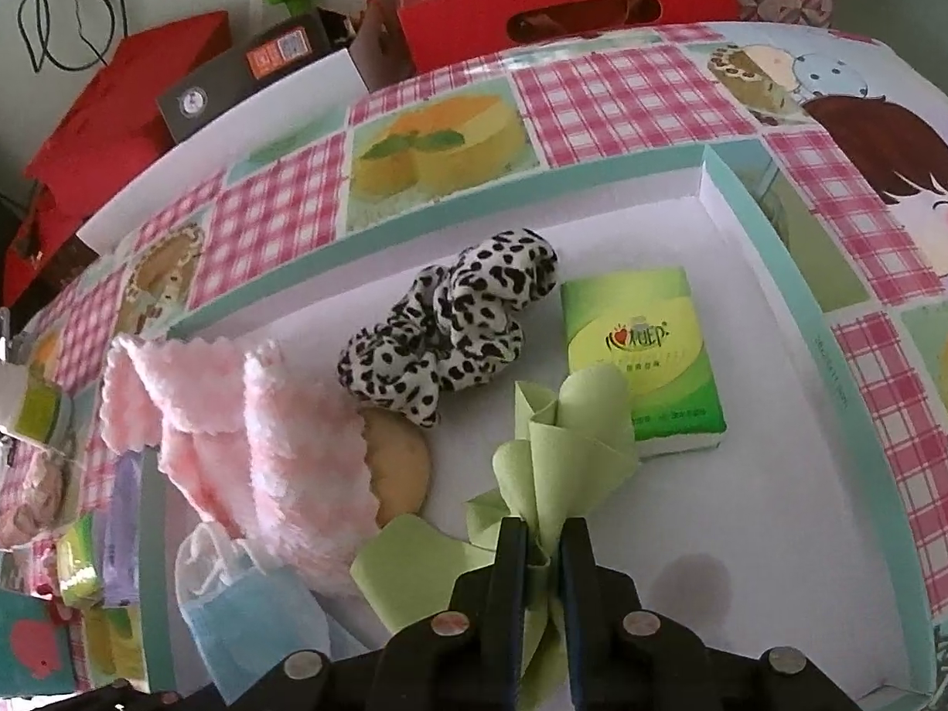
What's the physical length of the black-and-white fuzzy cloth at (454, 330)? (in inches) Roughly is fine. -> I'd guess 3 in.
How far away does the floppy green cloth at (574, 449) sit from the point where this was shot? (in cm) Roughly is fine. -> 11 cm from the camera.
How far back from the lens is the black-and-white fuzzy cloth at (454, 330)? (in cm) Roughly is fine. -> Depth: 15 cm.
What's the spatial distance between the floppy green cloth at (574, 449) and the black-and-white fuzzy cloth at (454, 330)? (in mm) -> I'd say 61 mm.
